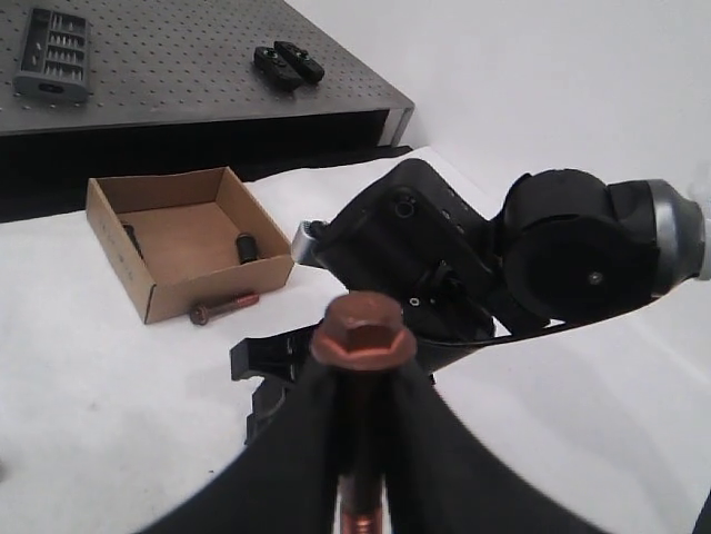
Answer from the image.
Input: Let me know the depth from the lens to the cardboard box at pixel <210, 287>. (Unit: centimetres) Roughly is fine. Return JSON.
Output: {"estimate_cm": 50}
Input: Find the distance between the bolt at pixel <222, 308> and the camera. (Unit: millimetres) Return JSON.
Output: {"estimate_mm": 517}
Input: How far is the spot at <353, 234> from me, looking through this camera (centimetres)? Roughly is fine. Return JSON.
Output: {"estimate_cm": 28}
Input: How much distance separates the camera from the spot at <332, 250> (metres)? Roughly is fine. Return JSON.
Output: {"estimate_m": 0.29}
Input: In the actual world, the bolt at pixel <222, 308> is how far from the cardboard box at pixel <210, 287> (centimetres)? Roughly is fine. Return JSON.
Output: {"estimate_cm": 3}
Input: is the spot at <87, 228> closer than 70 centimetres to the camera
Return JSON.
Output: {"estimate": true}
